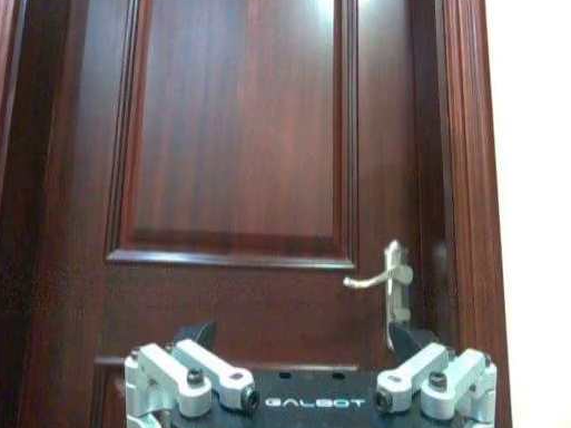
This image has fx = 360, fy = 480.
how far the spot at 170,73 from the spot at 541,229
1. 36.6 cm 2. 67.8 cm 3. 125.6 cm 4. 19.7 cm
2
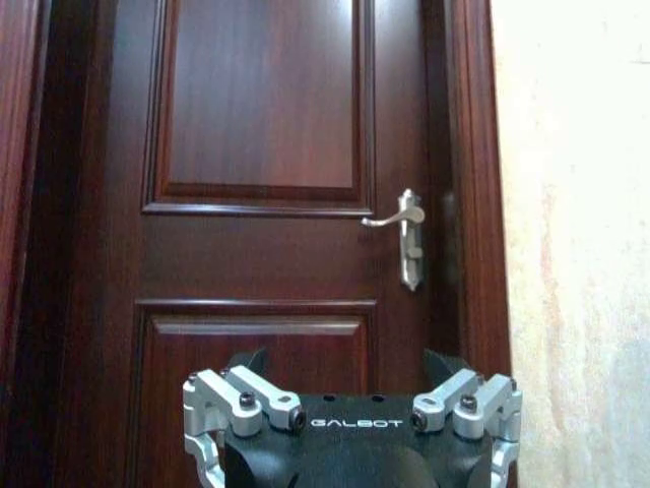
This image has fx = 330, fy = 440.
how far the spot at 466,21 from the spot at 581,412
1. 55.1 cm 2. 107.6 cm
1
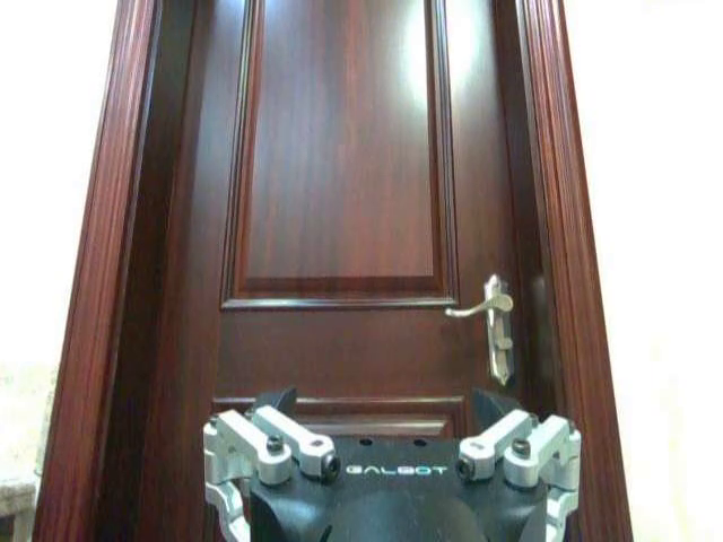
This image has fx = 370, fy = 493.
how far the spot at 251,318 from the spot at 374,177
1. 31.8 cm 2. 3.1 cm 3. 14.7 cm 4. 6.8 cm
1
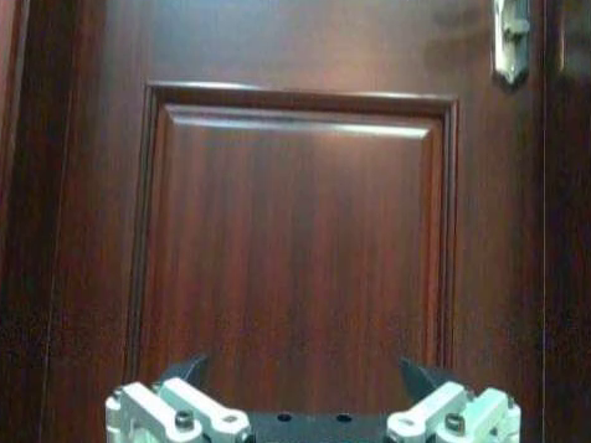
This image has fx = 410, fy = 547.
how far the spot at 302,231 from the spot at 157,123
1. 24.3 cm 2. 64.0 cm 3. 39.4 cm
1
